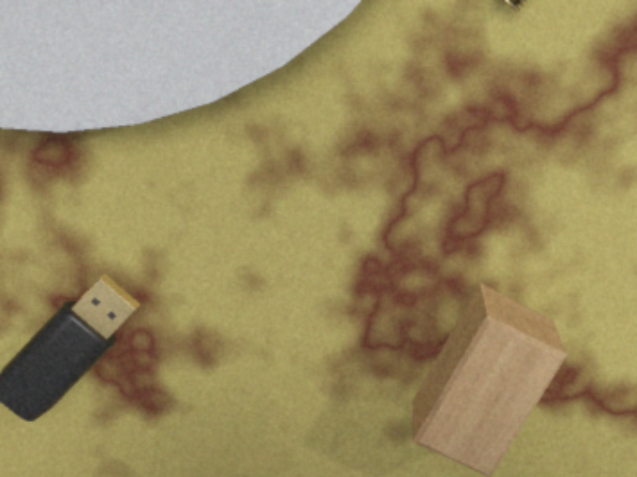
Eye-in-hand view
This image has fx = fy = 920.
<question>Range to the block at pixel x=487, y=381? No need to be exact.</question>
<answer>22cm from the camera.</answer>
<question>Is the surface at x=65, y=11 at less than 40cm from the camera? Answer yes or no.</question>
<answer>yes</answer>
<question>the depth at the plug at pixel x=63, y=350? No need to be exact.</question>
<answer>The depth is 25cm.</answer>
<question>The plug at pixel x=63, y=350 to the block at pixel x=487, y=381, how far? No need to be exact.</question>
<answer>Around 11cm.</answer>
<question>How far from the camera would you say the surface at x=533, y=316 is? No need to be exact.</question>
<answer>That's 23cm.</answer>
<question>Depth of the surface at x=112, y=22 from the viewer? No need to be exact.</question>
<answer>Estimated at 22cm.</answer>
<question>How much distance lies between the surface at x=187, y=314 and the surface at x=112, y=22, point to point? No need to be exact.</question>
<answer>I get 8cm.</answer>
